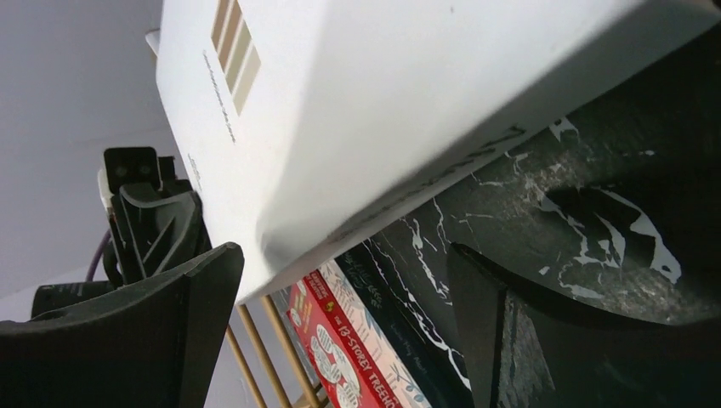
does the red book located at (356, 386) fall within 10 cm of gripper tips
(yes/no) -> No.
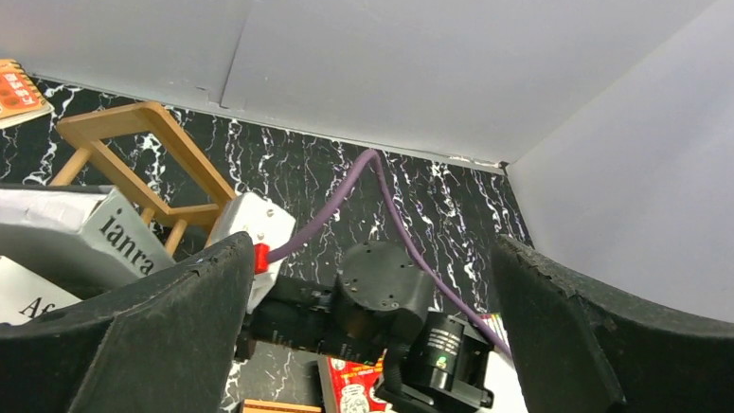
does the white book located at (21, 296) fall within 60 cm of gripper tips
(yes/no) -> Yes.
